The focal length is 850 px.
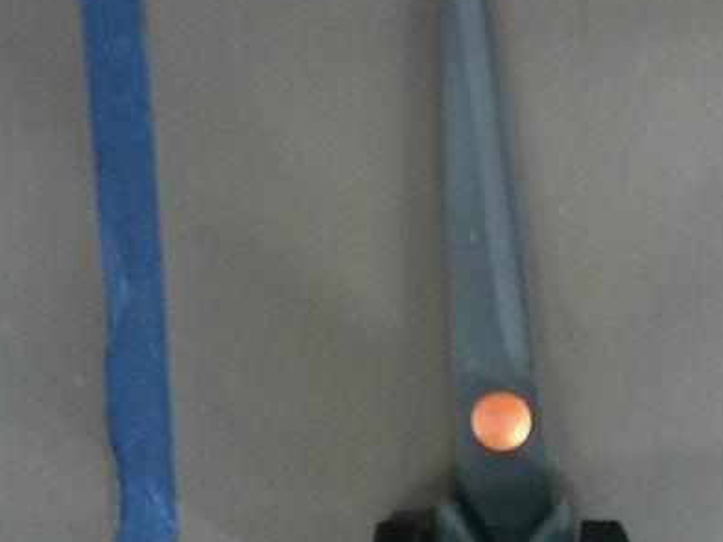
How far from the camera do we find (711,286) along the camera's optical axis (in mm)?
146

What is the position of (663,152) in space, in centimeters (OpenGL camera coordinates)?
(5.2, 2.1, -14.5)

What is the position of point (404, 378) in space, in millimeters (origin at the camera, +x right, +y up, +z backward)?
(8, -19, -147)

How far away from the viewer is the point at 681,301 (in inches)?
5.75

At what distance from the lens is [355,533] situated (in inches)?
5.84

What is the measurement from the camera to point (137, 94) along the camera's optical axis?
146 mm

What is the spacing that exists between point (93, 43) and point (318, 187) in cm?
4.3

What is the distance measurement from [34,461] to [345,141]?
7.6 centimetres

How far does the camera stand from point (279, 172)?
0.481 ft

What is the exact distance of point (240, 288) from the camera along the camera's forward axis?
147 mm

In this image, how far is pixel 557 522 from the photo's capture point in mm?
141

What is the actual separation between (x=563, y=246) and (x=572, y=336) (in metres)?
0.016

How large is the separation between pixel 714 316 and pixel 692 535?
40 mm

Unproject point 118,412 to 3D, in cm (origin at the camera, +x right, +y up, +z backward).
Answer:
(-4.1, -2.4, -14.8)

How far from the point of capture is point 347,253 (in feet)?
0.482

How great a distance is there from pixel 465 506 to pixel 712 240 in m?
0.064

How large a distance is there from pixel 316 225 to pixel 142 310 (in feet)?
0.107

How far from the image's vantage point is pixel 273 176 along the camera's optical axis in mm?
147
